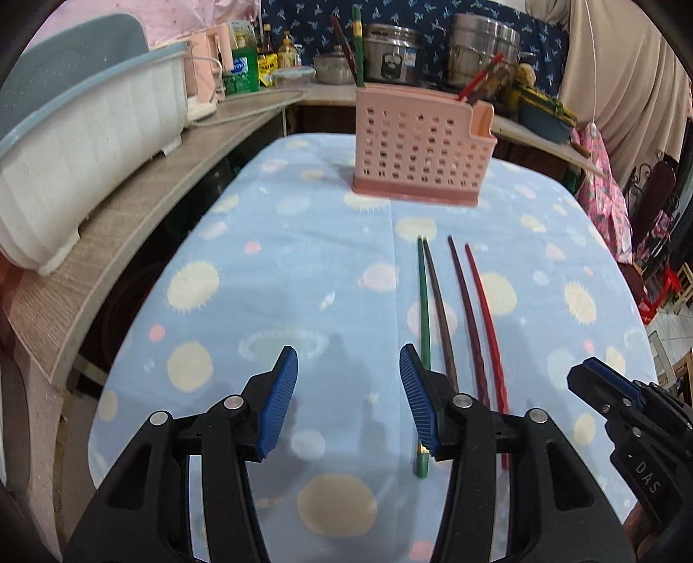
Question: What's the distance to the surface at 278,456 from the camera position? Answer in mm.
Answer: 154

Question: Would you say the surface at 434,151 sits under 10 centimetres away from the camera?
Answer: no

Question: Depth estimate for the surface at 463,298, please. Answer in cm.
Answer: 24.1

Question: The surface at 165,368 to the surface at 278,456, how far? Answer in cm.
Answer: 12.7

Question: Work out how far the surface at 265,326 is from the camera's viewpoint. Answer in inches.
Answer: 8.7

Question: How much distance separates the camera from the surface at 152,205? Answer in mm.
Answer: 236

